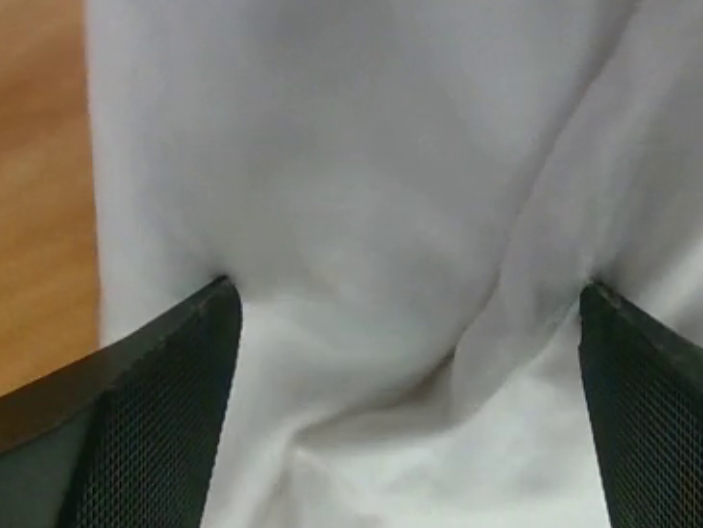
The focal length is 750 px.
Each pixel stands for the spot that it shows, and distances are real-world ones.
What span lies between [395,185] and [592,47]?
4.3cm

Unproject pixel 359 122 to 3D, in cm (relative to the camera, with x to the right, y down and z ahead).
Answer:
(0.1, -2.5, 12.9)

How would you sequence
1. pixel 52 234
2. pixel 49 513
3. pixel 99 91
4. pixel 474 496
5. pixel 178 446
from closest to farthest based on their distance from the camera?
pixel 49 513 → pixel 178 446 → pixel 99 91 → pixel 52 234 → pixel 474 496

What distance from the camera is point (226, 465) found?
7.48 inches

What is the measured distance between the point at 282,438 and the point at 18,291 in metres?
0.070

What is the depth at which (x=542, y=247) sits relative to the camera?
14.0 centimetres

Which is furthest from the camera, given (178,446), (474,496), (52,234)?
(474,496)

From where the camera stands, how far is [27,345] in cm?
19.6

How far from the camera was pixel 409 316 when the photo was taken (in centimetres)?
15.7

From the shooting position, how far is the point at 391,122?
0.128 metres

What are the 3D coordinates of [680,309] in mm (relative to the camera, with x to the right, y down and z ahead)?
(64, 9, 143)

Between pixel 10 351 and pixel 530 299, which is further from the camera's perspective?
pixel 10 351

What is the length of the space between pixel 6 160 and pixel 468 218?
0.091m

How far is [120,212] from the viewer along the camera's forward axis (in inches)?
5.99

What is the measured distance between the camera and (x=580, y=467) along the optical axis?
185mm

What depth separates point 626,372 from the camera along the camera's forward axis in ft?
0.368

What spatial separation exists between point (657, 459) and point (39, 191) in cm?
12.4

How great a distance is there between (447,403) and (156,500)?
0.082 meters

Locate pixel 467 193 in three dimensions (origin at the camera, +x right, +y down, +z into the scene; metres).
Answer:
(0.021, -0.013, 0.137)

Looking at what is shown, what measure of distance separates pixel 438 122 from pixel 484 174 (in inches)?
0.54

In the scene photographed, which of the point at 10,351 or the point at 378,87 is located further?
the point at 10,351

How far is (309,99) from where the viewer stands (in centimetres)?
12.7

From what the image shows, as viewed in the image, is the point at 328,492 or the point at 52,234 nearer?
the point at 52,234
